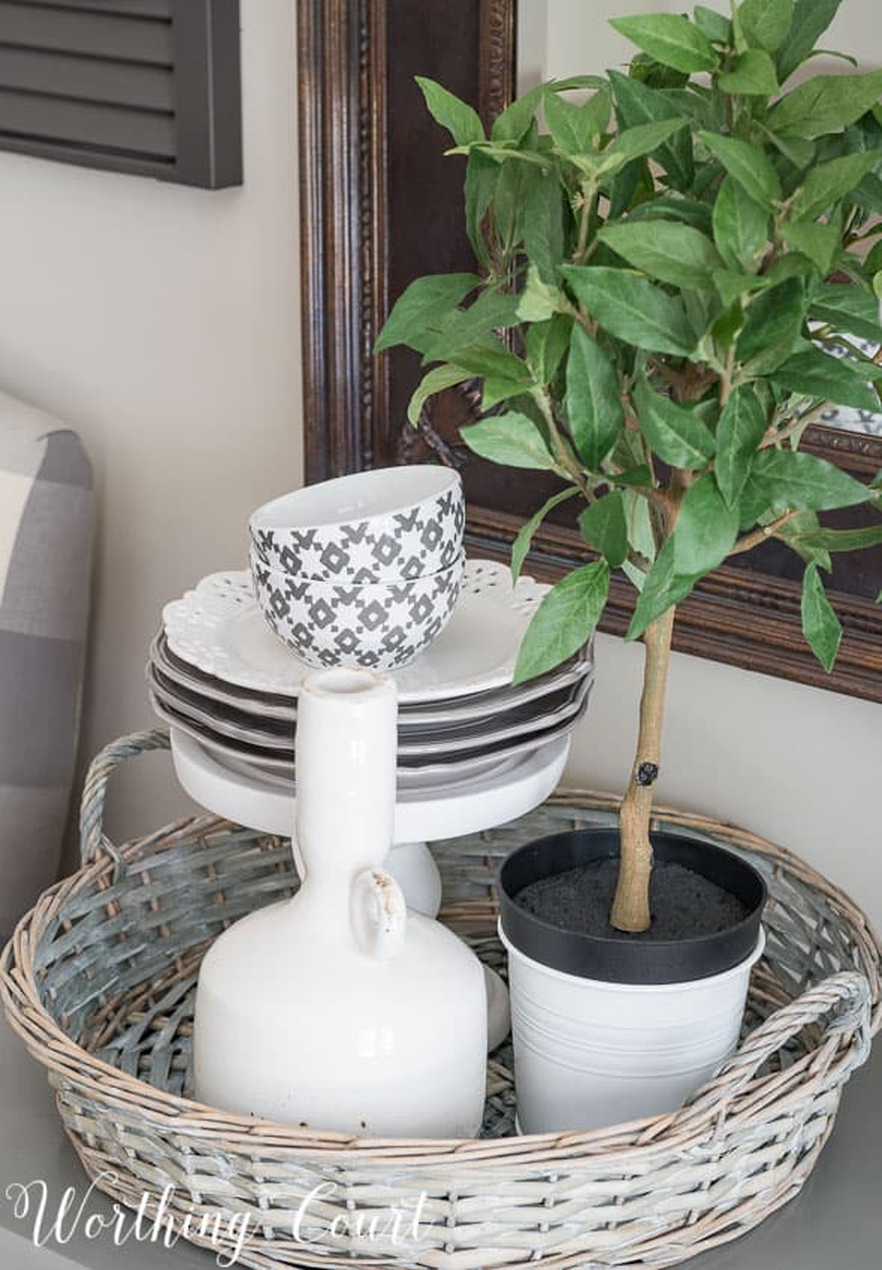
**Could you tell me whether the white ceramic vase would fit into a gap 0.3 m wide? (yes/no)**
Yes

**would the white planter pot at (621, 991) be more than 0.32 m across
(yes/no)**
No

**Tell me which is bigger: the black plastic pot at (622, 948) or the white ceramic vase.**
The white ceramic vase

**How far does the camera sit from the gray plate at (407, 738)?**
Approx. 1.48 m

